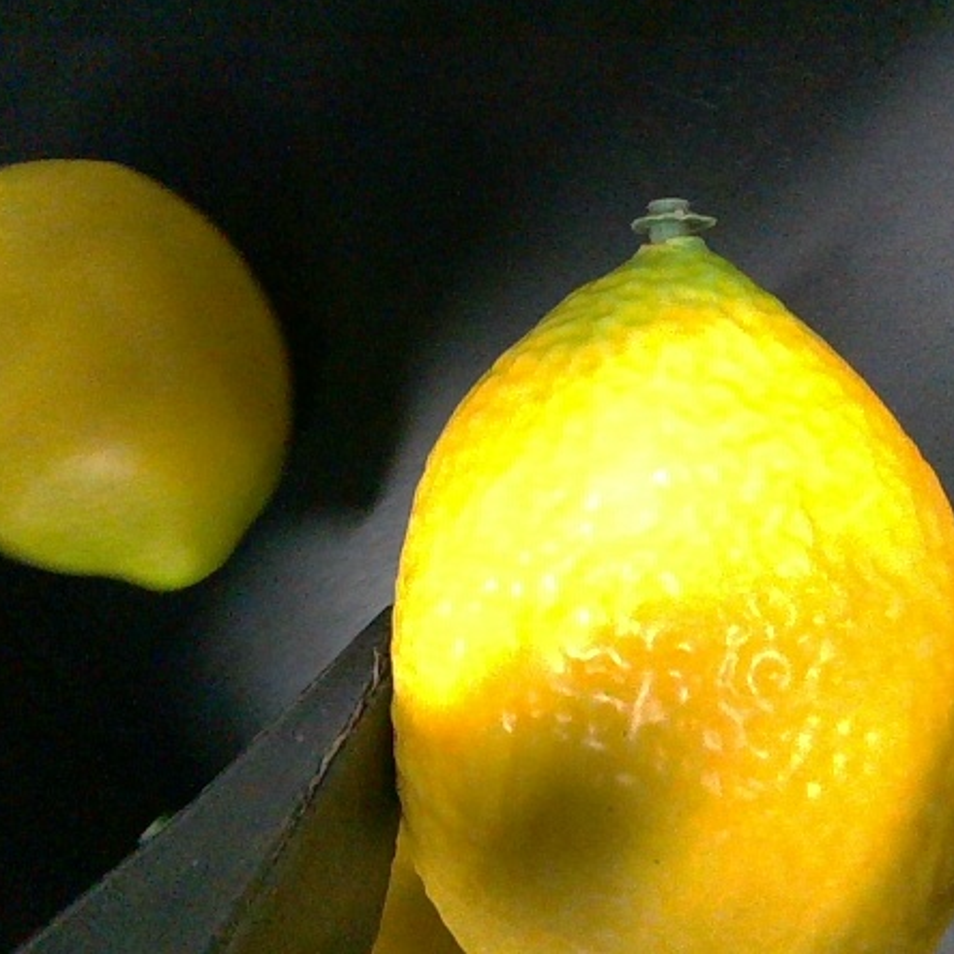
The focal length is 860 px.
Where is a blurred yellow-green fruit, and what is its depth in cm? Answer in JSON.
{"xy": [91, 374], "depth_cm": 12.6}
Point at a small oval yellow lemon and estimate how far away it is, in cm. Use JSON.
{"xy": [692, 568], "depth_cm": 6.9}
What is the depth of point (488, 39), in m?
0.155
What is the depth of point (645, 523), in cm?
7.0
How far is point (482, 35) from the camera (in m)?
0.155
